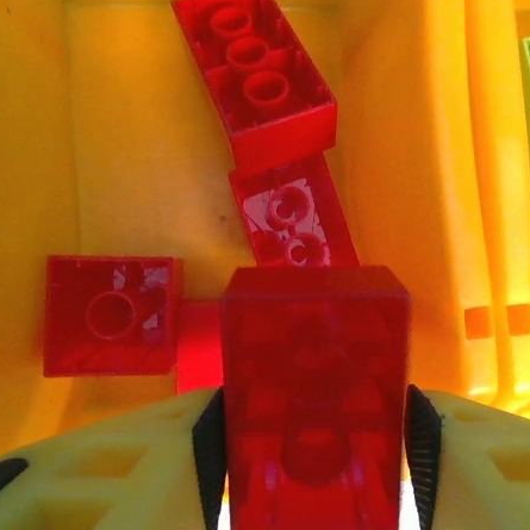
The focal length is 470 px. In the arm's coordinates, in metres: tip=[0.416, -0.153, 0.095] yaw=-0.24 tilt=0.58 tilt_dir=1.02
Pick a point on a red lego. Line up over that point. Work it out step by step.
Red lego: at (315, 400)
Going straight down, the gripper lands at: (318, 413)
Gap right in the picture ≈ -0.004 m
Gap up in the picture ≈ 0.006 m
Picture right, in the arm's axes = (cos(yaw), sin(yaw)) = (cos(-0.24), sin(-0.24)) = (0.971, -0.238)
Picture up, in the arm's axes = (-sin(yaw), cos(yaw)) = (0.238, 0.971)
Move = gap right × picture right + gap up × picture up = -0.004 × (0.971, -0.238) + 0.006 × (0.238, 0.971) = (-0.002, 0.007) m
New position = tip + move = (0.416, -0.153) + (-0.002, 0.007) = (0.414, -0.146) m
Length of the move = √((-0.002)² + 0.007²) = 0.007 m
Lined up before the move (within 0.02 m)? 0.007 < 0.02, so yes
